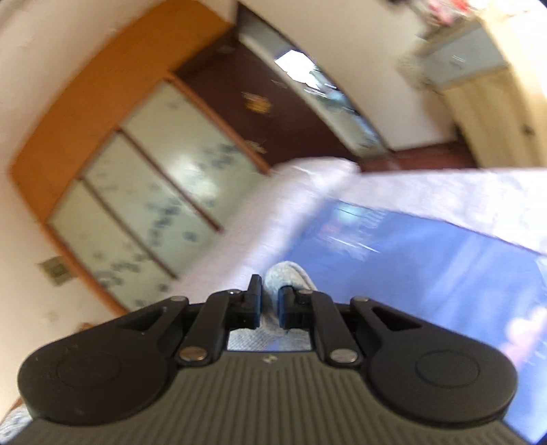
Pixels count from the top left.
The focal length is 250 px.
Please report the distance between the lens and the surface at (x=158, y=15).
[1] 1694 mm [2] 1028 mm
1
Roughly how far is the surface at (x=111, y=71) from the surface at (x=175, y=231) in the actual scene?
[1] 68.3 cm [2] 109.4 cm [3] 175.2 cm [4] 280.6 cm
3
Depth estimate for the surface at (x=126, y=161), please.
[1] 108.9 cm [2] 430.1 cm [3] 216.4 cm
3
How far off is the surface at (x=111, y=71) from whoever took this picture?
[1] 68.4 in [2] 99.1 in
1
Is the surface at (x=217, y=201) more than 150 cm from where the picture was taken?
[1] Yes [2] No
1
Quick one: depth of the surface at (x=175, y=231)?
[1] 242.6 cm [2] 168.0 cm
1
